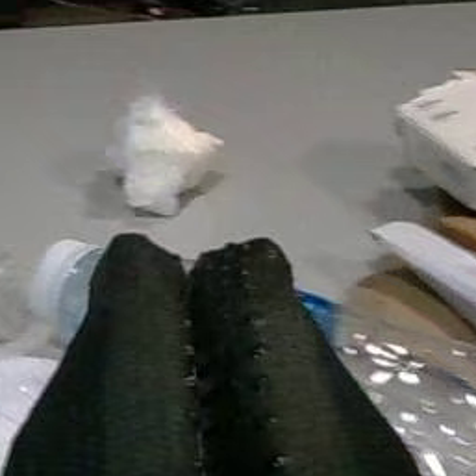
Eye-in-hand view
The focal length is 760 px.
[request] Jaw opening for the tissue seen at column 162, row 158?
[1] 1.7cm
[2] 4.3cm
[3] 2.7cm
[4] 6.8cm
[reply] 2
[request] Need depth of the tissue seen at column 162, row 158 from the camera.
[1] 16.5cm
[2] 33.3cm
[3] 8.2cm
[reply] 2
